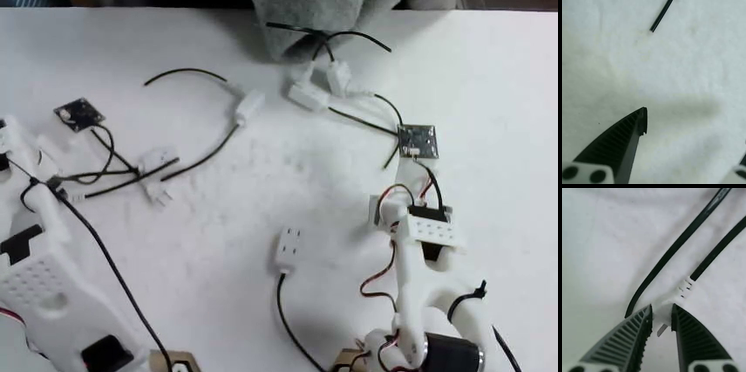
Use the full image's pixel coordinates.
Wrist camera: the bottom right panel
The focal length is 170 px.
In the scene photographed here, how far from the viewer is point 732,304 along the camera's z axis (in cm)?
13.3

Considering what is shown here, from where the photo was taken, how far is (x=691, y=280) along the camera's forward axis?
0.430 ft

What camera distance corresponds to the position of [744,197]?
10.3 cm

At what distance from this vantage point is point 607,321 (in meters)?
0.160

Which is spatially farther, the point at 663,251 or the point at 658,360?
the point at 658,360

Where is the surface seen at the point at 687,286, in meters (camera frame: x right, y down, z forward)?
(0.026, 0.005, 0.134)

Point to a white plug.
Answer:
[664,316]

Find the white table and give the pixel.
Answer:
[585, 245]

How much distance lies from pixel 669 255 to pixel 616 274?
1.82 inches

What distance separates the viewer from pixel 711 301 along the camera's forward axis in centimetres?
13.6

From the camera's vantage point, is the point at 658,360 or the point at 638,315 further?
the point at 658,360

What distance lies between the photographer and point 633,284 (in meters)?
0.142

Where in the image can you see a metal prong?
[661,330]

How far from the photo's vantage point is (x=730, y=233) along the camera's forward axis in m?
0.110

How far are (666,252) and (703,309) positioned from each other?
5.6cm

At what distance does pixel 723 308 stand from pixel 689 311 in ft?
0.086

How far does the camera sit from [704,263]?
121mm

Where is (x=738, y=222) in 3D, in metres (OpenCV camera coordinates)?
(0.053, -0.036, 0.108)

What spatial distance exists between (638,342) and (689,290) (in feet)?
0.197
